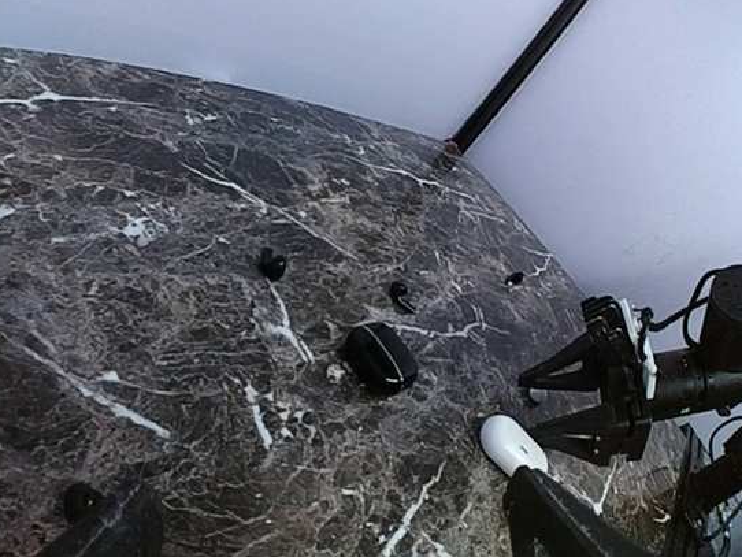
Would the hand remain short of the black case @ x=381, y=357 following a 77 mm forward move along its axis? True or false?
True.
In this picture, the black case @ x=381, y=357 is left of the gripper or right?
right
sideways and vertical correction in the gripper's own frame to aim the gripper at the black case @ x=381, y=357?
32 mm right, 94 mm down.
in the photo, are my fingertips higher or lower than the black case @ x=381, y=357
Lower.
